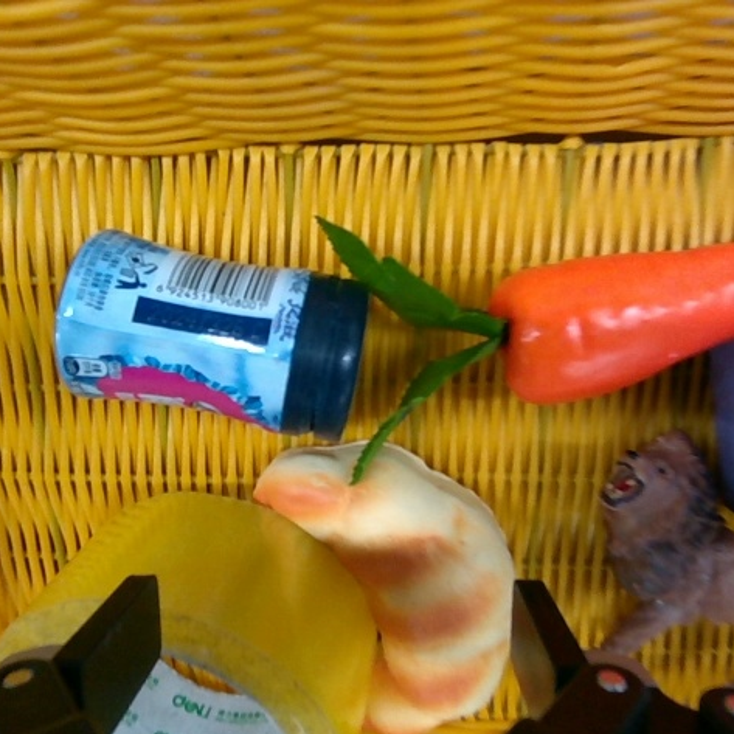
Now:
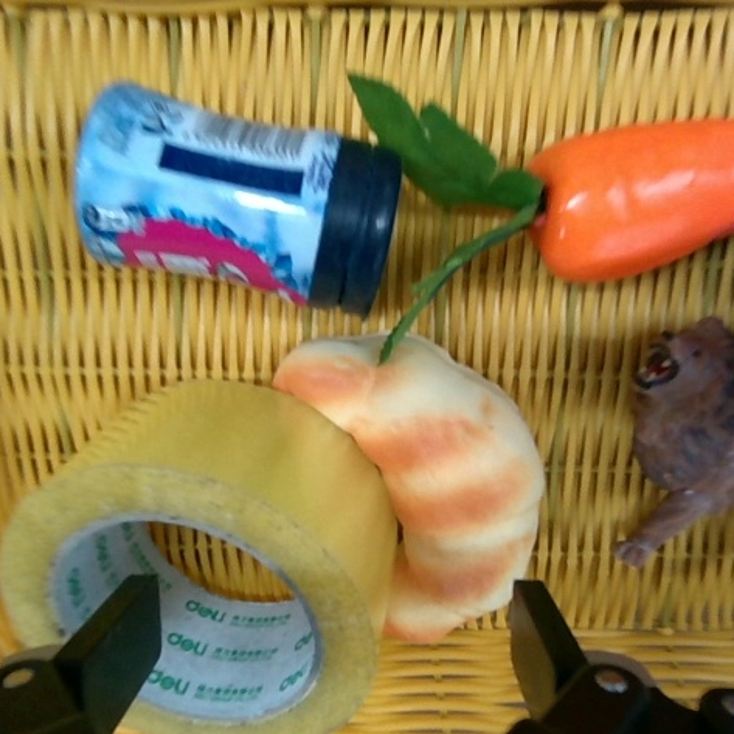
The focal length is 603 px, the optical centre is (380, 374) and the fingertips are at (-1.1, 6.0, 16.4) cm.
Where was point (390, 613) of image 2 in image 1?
[369, 711]
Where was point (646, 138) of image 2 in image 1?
[603, 273]
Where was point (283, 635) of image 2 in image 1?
out of view
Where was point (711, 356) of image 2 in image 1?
[676, 473]
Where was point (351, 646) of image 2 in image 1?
out of view
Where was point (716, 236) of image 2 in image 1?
[677, 361]
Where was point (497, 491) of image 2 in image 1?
[469, 606]
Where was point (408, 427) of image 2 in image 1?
[382, 544]
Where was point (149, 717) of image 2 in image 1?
out of view
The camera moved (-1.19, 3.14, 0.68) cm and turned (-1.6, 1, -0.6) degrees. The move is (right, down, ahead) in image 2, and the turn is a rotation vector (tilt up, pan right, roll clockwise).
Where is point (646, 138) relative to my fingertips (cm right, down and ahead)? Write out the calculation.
In image 1: (603, 273)
Lens distortion: small
With the camera's turn undone = (603, 273) rotated by (1.6, -1, 0.6) degrees = (593, 259)
Parallax in y = 259 - 138 = 121 px
Pixels from centre = 259 - 374 = -115 px
Depth = (focal length * move down - pixels from centre * move ahead) / parallax = (603 * 3.14 - (-115) * 0.68) / 121 = (1893.42 - (-78.2)) / 121 = 1971.62 / 121 = 16.3 cm
Right of the camera ~ 7.3 cm
Down from the camera ~ -6.5 cm
Offset = (right, down, depth) - fingertips = (7.3, -6.5, 16.3) - (-1.1, 6.0, 16.4) = (8.4, -12.5, -0.1) cm
Between the fingers? no
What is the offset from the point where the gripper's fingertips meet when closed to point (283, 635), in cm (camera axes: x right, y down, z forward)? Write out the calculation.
In image 1: out of view, so can't triangulate
Depth ~ 20.7 cm
Right of the camera = (x - centre x) * depth / focal length = (283 - 380) * 20.7 / 603 = -3.3 cm
Down from the camera = (y - centre y) * depth / focal length = (635 - 374) * 20.7 / 603 = 9.0 cm
Offset = (right, down, depth) - fingertips = (-3.3, 9.0, 20.7) - (-1.1, 6.0, 16.4) = (-2.2, 3.0, 4.3) cm
Between the fingers? no
